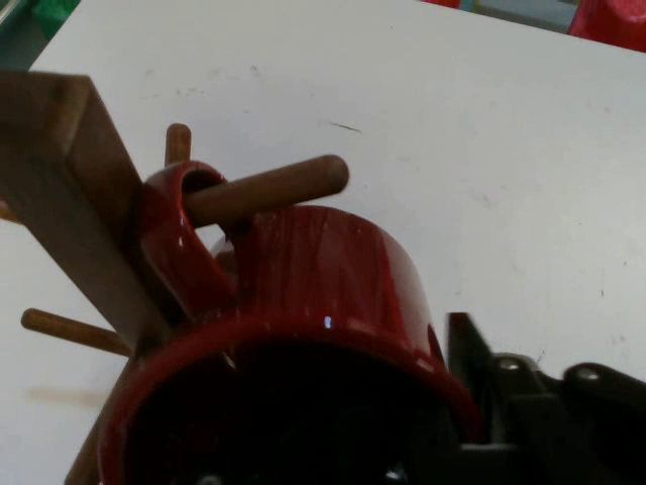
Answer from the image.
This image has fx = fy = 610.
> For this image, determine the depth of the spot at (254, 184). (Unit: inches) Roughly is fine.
Depth: 6 in.
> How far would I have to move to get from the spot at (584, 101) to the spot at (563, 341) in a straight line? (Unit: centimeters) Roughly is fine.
Somewhere around 23 cm.
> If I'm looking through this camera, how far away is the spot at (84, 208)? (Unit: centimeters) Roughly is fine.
About 15 cm.
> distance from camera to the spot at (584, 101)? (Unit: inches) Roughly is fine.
Its depth is about 21 in.
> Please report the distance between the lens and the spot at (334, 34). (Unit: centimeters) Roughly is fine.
About 58 cm from the camera.
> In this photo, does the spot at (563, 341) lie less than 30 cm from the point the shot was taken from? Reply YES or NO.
NO
